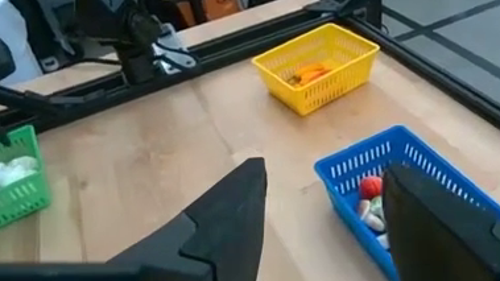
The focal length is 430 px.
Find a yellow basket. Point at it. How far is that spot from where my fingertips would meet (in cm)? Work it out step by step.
Where the fingertips would meet: at (328, 175), depth ~ 10.9 cm
Yellow basket: at (330, 46), depth ~ 68.4 cm
Forward = object depth - fingertip depth = 68.4 - 10.9 = 57.5 cm
Right of the fingertips ~ 5.8 cm
Down from the fingertips ~ -10.7 cm
Total distance = sqrt(forward**2 + right**2 + down**2) = sqrt(57.5**2 + 5.8**2 + (-10.7)**2) = 58.8 cm
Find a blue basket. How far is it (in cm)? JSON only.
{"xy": [395, 145], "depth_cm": 47.1}
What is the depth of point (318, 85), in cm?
56.9
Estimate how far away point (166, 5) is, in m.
2.20
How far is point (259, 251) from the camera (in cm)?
9.4
